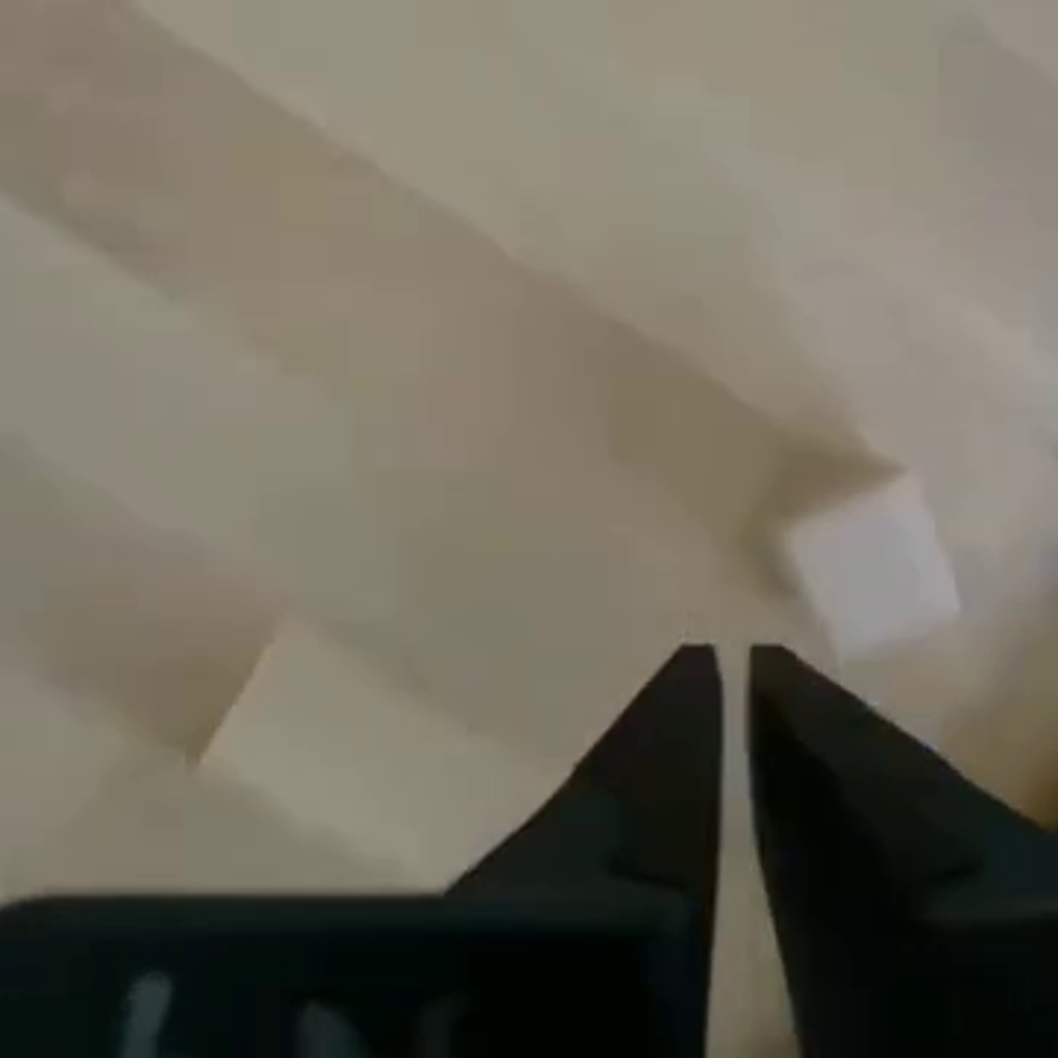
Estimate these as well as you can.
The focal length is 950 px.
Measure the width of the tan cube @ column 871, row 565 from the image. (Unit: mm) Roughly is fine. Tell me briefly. I'd estimate 32 mm.
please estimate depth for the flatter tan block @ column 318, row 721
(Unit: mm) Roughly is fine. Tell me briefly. About 210 mm from the camera.
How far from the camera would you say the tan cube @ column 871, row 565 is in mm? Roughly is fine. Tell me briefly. 205 mm, roughly.
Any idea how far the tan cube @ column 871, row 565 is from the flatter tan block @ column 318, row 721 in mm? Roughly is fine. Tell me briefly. ~126 mm
